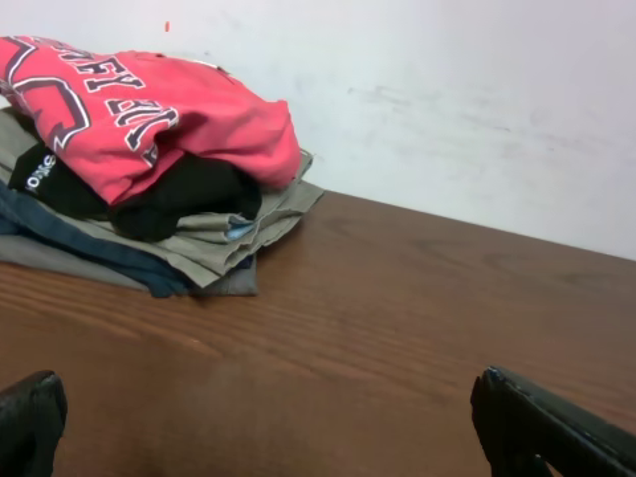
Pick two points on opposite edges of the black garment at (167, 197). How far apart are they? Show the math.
Physical size ≈ 12.5 cm
Endpoints: (108, 211), (252, 178)
Size in pixels = sqrt((252 - 108)^2 + (211 - 178)^2) = 148 px
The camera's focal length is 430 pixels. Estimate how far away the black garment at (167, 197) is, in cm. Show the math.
Depth = focal length * physical size / size in pixels = 430 * 12.5 / 148 = 36.3 cm
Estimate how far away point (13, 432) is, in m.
0.077
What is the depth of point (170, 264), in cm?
35.2
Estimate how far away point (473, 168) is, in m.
0.583
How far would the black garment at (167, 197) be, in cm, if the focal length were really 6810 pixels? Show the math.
Depth = focal length * physical size / size in pixels = 6810 * 12.5 / 148 = 575.2 cm
